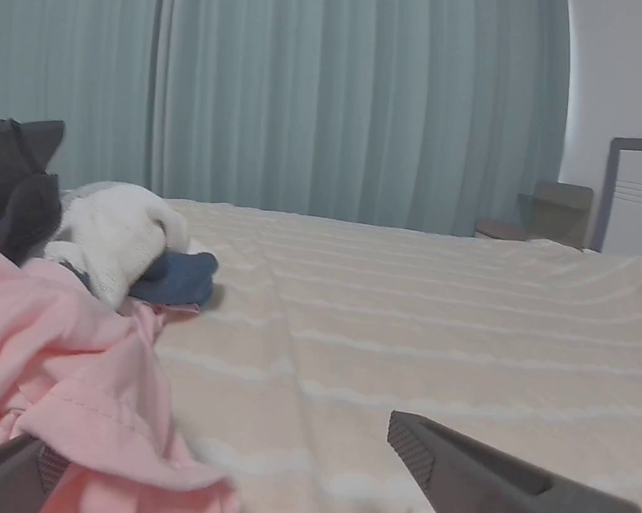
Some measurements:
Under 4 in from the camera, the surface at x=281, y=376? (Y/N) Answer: N
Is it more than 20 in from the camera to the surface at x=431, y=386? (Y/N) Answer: N
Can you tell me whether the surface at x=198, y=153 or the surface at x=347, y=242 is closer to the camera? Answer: The surface at x=347, y=242
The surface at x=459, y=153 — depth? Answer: 50.1 in
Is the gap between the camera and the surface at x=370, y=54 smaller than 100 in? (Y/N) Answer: Y
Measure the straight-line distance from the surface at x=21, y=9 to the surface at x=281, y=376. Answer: 75.0 in
